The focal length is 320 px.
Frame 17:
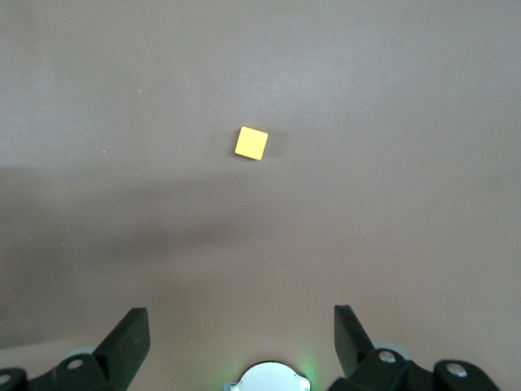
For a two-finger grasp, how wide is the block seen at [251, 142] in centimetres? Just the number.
5.5
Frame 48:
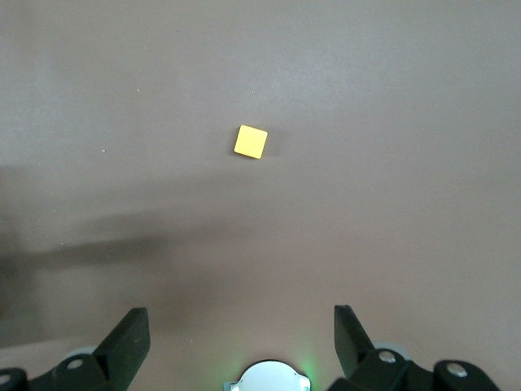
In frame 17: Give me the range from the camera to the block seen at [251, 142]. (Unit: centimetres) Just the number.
58.9
